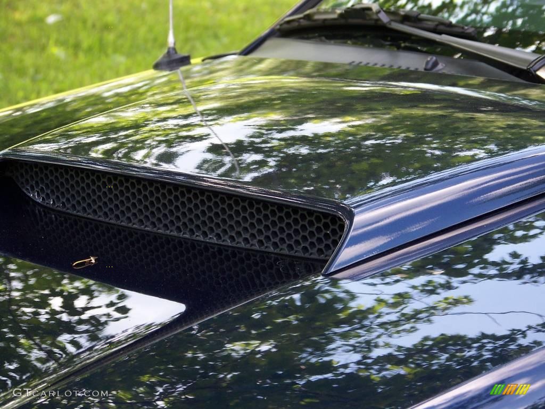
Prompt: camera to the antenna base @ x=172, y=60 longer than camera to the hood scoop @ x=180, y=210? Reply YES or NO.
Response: YES.

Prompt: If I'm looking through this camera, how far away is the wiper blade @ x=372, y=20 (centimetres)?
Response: 241.6 cm.

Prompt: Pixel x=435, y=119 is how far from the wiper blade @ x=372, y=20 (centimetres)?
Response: 62.1 cm.

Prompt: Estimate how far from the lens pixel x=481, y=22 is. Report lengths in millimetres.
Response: 2324 mm.

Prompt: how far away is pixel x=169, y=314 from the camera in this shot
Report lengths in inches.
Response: 62.6 in.

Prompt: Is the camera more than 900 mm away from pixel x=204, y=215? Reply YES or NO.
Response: YES.

